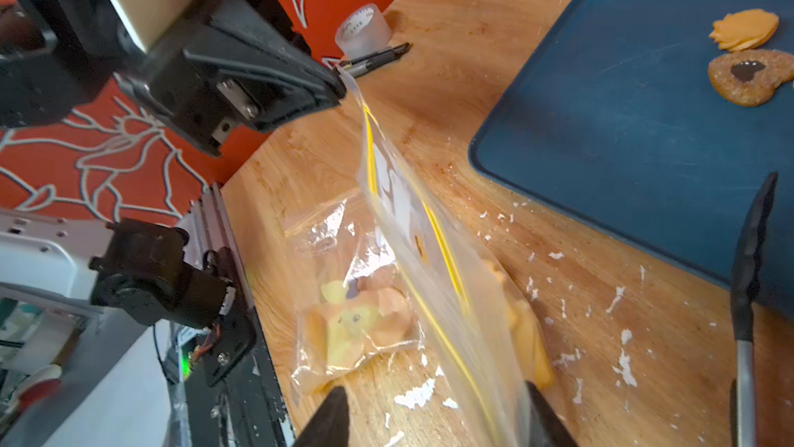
Would pushing the fish cookie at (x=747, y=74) toward the gripper mean moving it leftward in the camera's view? Answer: Yes
If the fish cookie is the target, is a rightward correction in the camera view the wrong move? Answer: No
